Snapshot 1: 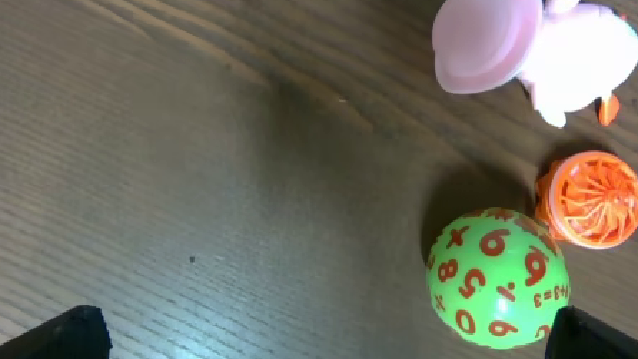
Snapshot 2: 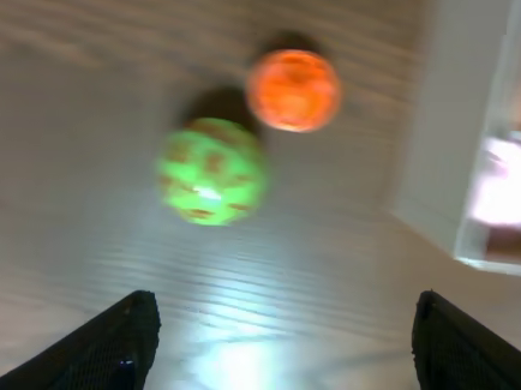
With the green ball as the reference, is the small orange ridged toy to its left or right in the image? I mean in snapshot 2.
right
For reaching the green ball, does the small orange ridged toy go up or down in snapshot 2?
down
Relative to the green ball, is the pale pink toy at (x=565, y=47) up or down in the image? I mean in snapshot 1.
up
